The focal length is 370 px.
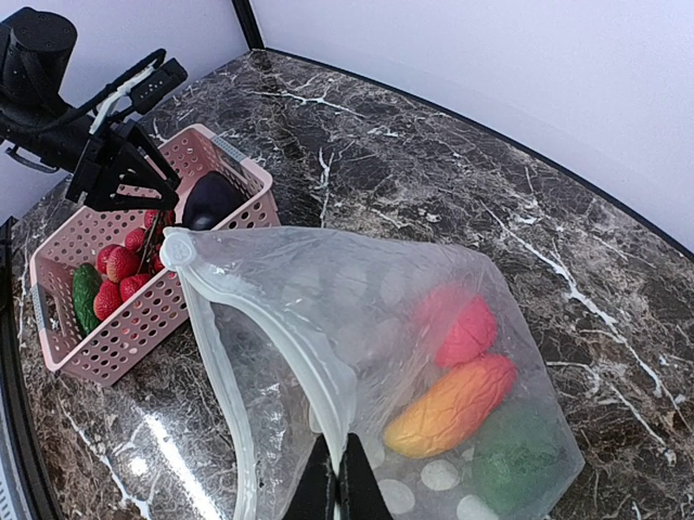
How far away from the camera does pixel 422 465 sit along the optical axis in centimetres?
23.9

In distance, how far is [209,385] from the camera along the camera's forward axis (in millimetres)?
328

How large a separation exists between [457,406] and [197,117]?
0.64 meters

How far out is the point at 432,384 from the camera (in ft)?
0.83

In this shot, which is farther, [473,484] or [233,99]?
[233,99]

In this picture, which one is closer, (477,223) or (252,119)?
(477,223)

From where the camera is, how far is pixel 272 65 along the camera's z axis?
2.259 feet

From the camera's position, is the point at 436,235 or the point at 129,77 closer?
the point at 129,77

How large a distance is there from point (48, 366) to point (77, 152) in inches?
8.00

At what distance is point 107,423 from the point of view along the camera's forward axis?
318mm

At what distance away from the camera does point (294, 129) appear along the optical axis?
0.53 m

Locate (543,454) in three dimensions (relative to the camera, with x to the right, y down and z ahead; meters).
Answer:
(0.164, 0.154, 0.236)

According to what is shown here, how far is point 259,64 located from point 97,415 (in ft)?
2.33

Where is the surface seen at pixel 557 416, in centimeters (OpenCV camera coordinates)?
(18.3, 12.9, 25.2)

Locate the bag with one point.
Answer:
(358, 314)

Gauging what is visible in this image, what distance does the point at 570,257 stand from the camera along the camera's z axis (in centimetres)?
33.1

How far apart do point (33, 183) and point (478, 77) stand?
883 millimetres

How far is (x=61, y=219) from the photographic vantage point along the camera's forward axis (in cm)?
54.7
